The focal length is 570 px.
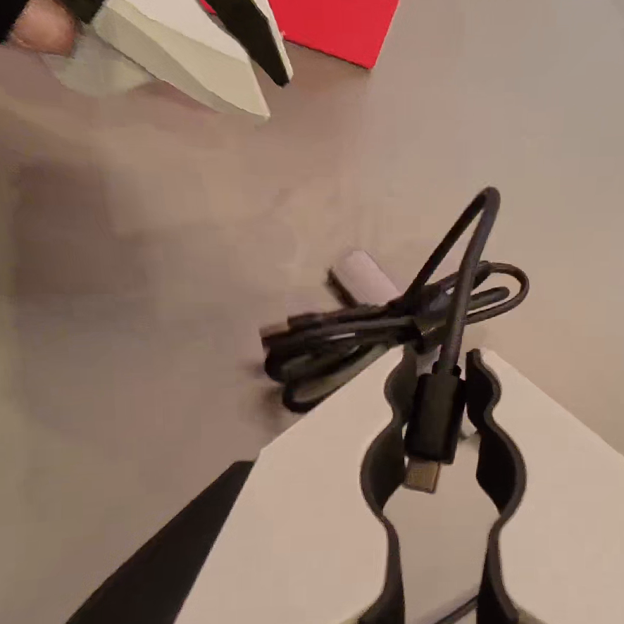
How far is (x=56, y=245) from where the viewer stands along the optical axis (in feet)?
0.895

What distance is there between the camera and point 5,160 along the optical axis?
0.958ft

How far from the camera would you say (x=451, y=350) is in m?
0.134

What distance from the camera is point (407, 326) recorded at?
24.3 cm

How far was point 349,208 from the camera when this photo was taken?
12.36 inches

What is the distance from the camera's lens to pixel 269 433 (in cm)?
23.9

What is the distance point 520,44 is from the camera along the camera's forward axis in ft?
1.420
